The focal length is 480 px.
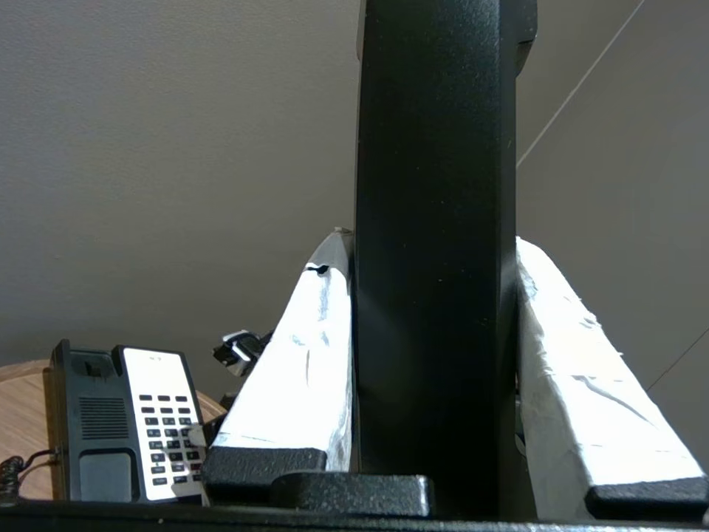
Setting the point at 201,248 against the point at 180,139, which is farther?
the point at 201,248

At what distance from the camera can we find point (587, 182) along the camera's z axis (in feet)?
3.01

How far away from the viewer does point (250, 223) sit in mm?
779

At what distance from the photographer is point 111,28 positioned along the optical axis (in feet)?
1.72

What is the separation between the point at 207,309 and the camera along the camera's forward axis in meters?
0.83

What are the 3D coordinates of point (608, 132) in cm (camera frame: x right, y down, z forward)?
(49.3, -25.9, 89.9)

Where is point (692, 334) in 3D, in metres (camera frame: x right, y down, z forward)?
(0.540, 0.109, 0.727)

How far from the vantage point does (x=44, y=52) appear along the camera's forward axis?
50.4cm

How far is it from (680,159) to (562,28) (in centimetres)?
31.7

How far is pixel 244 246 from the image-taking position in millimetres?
802

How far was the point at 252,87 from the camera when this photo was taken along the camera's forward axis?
64.8 centimetres

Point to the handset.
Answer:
(435,222)

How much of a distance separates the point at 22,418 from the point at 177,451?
0.16 meters

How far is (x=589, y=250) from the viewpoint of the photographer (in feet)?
2.93

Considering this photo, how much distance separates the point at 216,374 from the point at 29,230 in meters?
0.44

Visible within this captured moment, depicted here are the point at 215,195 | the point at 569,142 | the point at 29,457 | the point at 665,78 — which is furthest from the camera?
the point at 569,142

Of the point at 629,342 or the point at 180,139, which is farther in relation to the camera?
the point at 629,342

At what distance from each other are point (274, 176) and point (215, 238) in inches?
5.19
